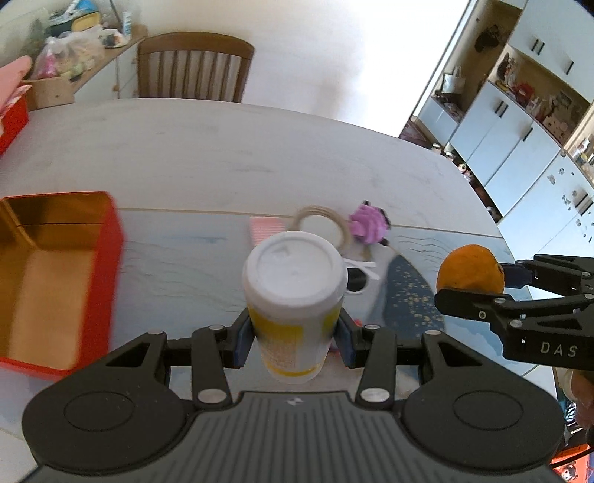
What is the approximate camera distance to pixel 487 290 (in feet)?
0.483

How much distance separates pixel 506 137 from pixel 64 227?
255.0 centimetres

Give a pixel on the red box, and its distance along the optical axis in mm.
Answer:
[108,260], 221 mm

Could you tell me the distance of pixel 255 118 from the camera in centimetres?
48.5

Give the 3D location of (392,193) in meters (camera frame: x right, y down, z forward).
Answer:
(0.171, -0.096, 0.458)

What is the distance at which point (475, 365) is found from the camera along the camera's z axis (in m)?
0.066

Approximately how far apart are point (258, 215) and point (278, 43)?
37.45 inches

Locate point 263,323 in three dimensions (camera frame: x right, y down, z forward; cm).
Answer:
(-1.2, 2.9, 10.6)

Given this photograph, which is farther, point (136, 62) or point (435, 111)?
point (435, 111)

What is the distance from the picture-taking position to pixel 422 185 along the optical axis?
50.6cm

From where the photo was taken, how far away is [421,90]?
1121 millimetres

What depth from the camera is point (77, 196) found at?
0.220 metres

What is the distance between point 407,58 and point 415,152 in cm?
77.8

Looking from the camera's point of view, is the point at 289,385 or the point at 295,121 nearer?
the point at 289,385

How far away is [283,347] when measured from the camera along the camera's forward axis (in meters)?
0.116

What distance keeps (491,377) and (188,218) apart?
0.325m

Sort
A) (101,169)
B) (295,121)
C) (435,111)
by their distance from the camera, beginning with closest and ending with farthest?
(101,169) → (295,121) → (435,111)

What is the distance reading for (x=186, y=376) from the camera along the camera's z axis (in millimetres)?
216
